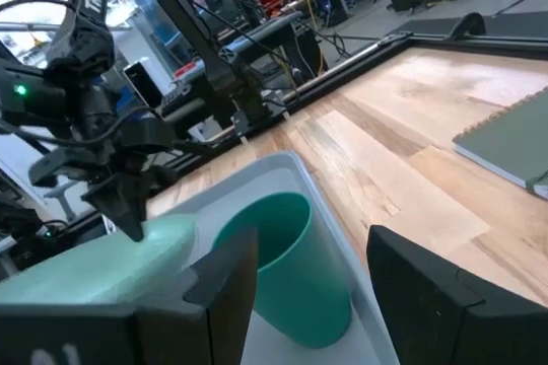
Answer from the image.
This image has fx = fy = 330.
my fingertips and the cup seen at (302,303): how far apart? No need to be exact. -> approx. 0.12 m
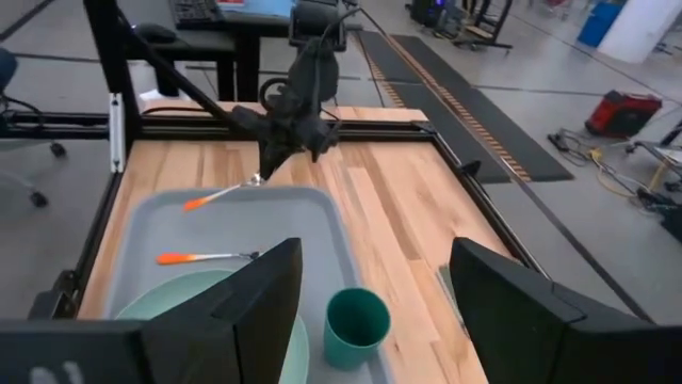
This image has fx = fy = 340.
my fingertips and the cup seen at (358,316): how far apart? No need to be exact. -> approx. 0.38 m
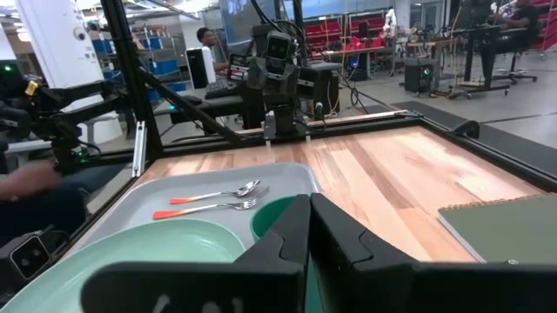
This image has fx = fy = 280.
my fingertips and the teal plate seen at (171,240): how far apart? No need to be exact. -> approx. 0.34 m
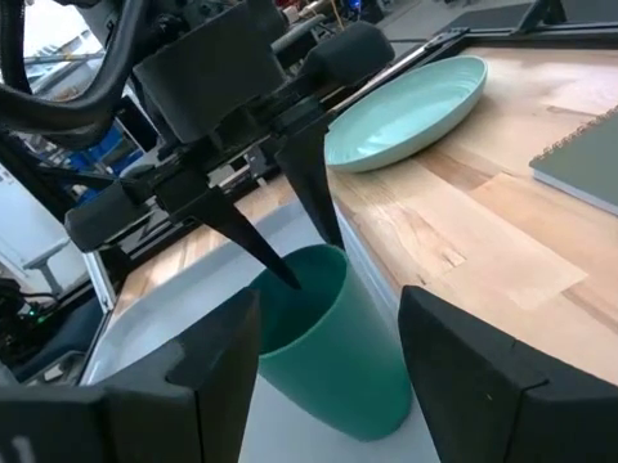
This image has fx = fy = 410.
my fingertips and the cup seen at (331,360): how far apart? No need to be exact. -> approx. 0.11 m
